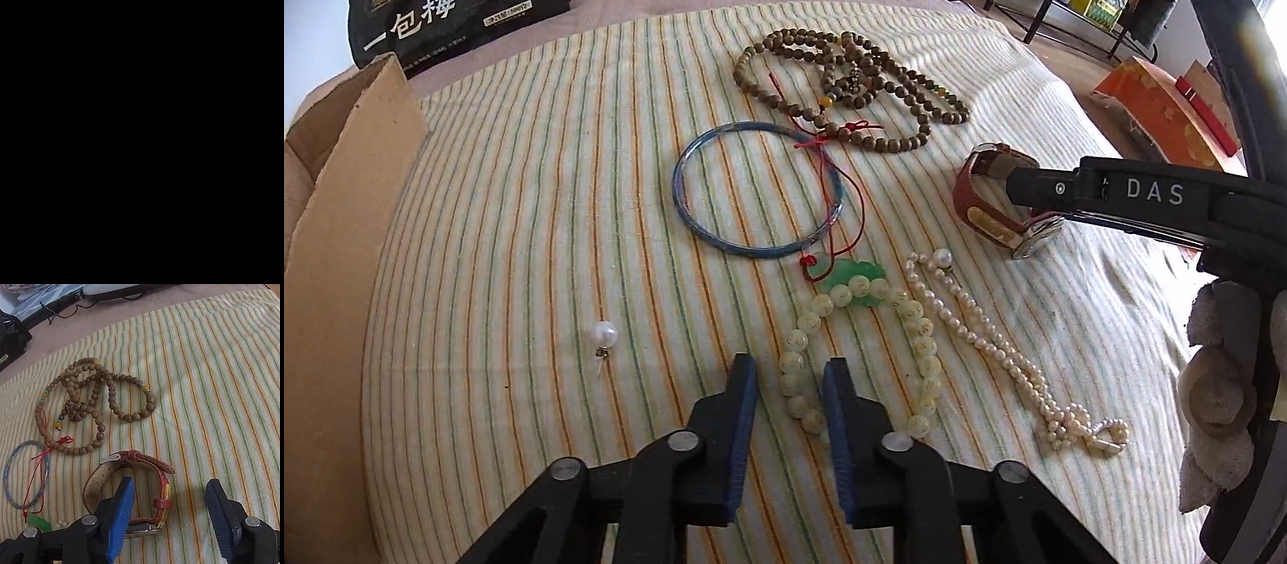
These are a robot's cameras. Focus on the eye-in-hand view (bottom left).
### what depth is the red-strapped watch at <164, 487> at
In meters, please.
Depth: 0.115 m.

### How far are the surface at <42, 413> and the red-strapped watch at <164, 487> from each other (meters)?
About 0.164 m apart.

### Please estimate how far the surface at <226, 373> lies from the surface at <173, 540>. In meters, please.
Close to 0.138 m.

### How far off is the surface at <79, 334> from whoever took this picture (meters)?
Close to 0.290 m.

